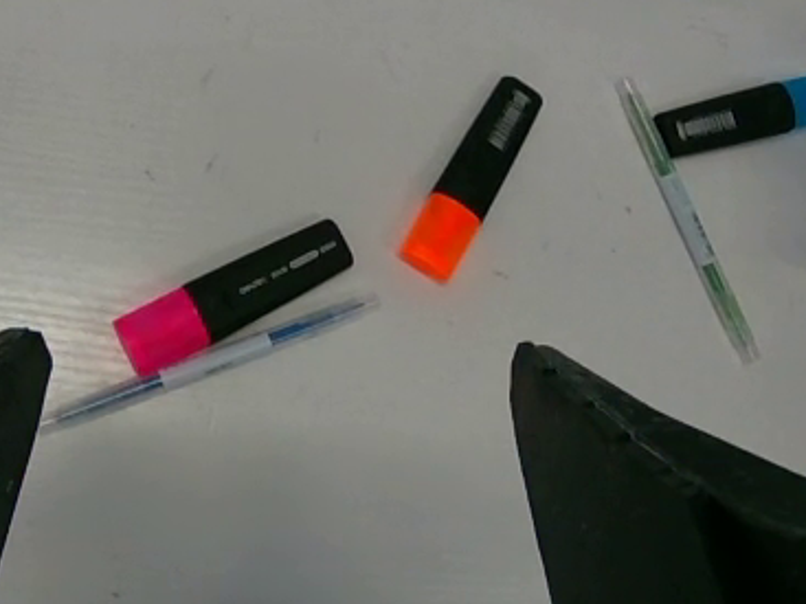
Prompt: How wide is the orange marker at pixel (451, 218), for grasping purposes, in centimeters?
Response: 2.5 cm

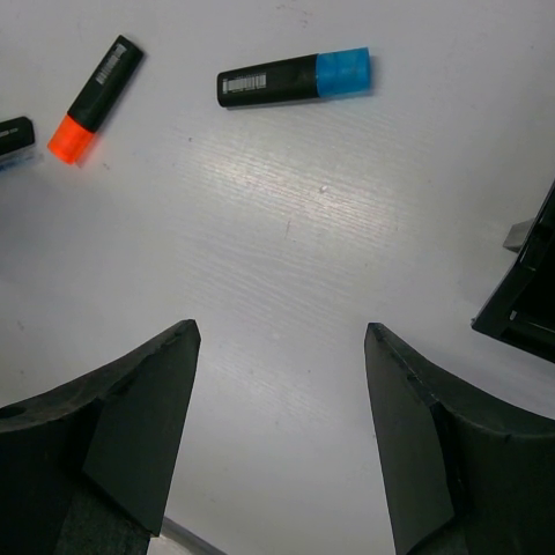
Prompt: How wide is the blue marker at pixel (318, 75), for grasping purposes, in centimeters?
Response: 2.6 cm

